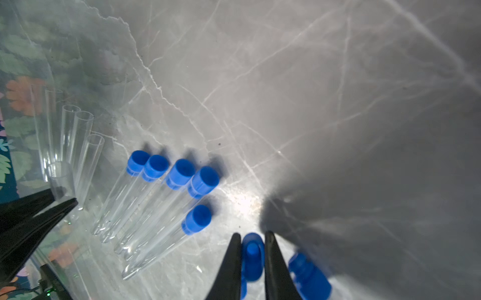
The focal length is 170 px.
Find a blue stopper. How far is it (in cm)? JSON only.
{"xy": [196, 222], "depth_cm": 11.5}
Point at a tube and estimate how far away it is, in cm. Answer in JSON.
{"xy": [166, 197], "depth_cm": 15.0}
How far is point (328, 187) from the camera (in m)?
0.086
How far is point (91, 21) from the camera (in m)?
0.168
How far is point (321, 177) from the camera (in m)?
0.087
